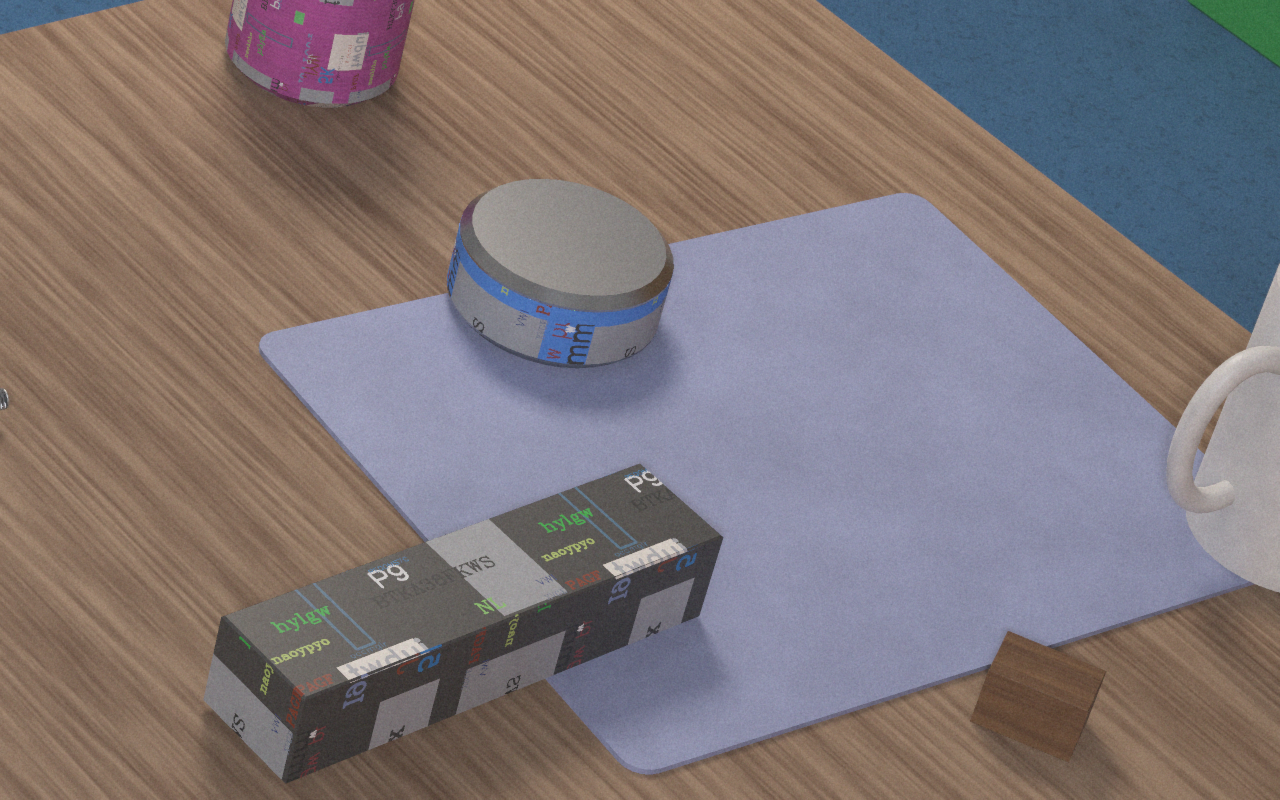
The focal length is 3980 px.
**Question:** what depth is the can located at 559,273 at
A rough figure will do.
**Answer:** I'd estimate 1.5m.

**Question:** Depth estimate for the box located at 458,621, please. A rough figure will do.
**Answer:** Estimated at 1.3m.

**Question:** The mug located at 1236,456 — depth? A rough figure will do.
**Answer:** Maybe 1.5m.

